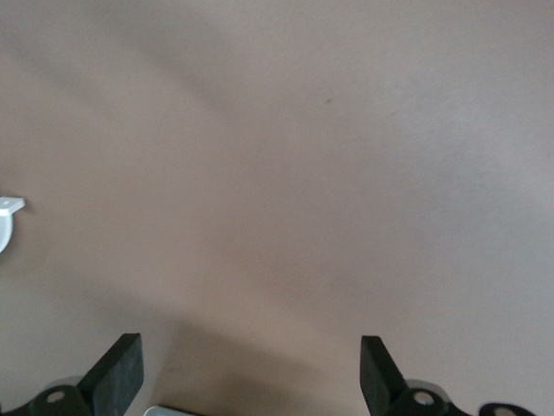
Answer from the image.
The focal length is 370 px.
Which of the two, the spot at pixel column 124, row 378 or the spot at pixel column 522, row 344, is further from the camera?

the spot at pixel column 522, row 344

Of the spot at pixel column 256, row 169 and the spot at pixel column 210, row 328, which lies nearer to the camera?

the spot at pixel column 256, row 169

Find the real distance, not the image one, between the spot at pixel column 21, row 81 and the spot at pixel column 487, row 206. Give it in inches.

16.4 inches

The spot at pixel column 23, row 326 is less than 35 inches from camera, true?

yes

